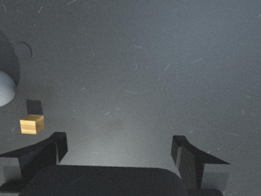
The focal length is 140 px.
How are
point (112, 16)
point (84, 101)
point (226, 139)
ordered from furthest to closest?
point (226, 139) → point (84, 101) → point (112, 16)

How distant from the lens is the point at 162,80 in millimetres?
229

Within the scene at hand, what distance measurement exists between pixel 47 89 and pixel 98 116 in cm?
9.5

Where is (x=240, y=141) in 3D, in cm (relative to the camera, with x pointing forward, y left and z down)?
(26.0, -20.5, 8.2)

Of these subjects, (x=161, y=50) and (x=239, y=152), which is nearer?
(x=161, y=50)

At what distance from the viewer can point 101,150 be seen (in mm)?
262

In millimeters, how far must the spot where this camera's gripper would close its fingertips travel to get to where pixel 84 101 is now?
136

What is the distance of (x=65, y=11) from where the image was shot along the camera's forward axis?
201mm

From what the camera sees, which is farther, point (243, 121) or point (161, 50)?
point (243, 121)

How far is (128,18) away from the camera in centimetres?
20.4

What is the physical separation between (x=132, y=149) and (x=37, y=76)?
205 mm

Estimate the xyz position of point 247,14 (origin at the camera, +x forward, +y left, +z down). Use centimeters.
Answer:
(20.4, -17.2, -12.3)

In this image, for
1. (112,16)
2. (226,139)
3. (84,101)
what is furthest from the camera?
(226,139)

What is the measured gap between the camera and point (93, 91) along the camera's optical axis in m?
0.232

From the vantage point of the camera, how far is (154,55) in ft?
0.716

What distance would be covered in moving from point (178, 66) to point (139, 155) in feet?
0.579

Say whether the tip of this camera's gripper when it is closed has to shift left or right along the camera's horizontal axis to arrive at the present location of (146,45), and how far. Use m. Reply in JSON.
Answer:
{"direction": "right", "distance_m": 0.034}

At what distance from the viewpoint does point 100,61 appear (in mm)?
220

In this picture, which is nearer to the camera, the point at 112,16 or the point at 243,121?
the point at 112,16

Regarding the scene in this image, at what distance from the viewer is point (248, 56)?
22.0cm

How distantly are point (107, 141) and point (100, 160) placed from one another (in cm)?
4.4

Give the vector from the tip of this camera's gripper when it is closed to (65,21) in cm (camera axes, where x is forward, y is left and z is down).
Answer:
(8.0, 8.5, -15.3)

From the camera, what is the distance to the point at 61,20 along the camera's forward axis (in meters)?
0.204

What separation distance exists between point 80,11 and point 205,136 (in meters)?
0.293

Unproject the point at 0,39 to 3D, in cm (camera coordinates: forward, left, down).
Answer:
(21.0, 19.6, -8.8)

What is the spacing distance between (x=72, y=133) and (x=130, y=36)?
19.5 cm

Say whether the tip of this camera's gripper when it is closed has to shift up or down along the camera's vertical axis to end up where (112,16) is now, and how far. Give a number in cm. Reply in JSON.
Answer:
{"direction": "up", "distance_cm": 15.9}
